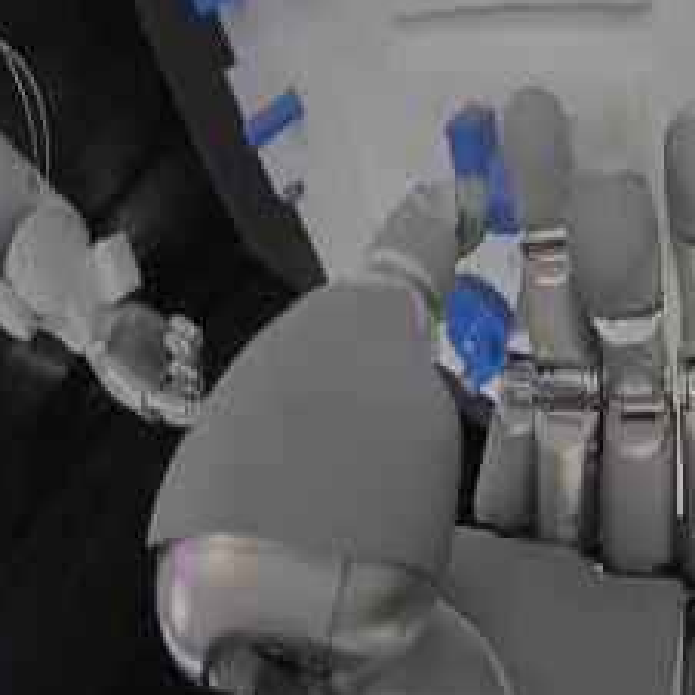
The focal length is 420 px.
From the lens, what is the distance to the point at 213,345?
1307 mm

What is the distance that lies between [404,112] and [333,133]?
0.060 meters

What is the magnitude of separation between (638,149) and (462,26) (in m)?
0.076

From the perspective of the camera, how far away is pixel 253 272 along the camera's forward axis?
1.449m

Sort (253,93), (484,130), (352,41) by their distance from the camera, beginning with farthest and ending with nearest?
(253,93)
(352,41)
(484,130)

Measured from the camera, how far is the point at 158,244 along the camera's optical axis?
1.261 metres

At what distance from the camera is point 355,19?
180mm

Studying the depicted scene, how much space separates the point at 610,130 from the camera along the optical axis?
0.352ft

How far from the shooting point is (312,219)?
335 mm

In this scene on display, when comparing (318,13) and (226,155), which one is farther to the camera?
(226,155)

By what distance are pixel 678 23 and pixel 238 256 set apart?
1401 mm

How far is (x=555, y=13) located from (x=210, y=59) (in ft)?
1.114

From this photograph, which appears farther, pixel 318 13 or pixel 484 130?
pixel 318 13

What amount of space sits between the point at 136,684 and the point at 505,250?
1.067 metres

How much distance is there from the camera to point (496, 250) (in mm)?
197

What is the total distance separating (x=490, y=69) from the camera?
133 millimetres

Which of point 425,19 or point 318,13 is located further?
point 318,13

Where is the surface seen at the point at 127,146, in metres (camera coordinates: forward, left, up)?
(1.055, 0.622, 0.414)

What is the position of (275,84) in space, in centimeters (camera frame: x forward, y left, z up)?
(25.3, 5.2, 13.2)

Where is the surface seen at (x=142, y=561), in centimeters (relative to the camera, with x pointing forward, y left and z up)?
(99.0, 52.9, -42.5)

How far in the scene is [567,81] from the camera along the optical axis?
0.370 ft

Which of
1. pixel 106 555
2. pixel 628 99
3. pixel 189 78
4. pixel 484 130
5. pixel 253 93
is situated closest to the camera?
pixel 628 99
